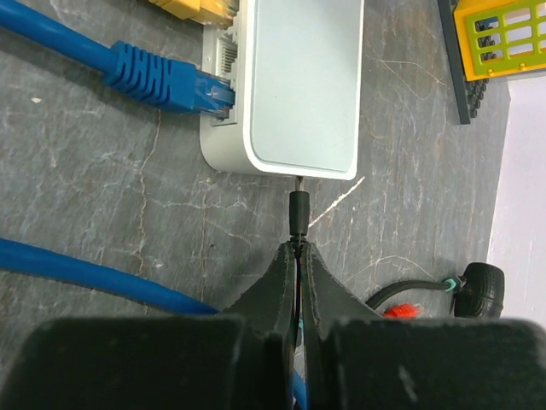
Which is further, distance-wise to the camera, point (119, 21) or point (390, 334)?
point (119, 21)

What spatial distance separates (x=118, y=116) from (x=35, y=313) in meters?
0.055

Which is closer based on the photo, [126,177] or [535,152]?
[126,177]

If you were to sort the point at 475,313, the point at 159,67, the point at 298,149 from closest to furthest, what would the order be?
the point at 159,67 < the point at 298,149 < the point at 475,313

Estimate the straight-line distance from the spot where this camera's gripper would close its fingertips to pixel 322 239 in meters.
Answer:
0.039

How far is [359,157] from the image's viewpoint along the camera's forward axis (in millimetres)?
210

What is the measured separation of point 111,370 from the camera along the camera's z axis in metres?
0.032

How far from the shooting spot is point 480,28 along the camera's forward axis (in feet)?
0.989

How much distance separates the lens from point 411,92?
0.262 metres

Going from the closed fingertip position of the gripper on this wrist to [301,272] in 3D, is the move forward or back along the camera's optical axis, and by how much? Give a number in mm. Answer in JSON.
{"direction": "back", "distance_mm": 40}

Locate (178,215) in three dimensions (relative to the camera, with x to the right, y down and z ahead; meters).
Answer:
(-0.030, 0.003, 0.123)

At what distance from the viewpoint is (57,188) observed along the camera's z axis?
9.7cm

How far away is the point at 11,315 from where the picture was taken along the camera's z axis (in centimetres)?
9.1

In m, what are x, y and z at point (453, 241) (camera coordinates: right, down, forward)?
(0.184, 0.037, 0.361)

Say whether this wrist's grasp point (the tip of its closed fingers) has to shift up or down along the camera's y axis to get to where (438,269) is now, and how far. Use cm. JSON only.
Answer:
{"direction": "down", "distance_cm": 4.2}

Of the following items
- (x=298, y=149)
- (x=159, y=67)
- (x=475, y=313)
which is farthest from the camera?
(x=475, y=313)

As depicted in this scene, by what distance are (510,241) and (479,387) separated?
55.6 cm

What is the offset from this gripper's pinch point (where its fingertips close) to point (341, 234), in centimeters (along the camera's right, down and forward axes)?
(2.7, -0.2, 5.1)

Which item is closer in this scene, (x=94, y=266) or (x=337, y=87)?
(x=94, y=266)

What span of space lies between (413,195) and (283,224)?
0.499 feet

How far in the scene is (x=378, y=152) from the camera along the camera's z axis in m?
0.227

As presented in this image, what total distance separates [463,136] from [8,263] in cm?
39.3

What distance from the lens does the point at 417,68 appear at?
0.266 metres

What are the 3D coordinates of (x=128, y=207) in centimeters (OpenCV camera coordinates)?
(-4.2, 0.1, 11.1)

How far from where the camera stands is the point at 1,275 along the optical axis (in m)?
0.089

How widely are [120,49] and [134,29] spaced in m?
0.016

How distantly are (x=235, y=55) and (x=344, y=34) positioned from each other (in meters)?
0.055
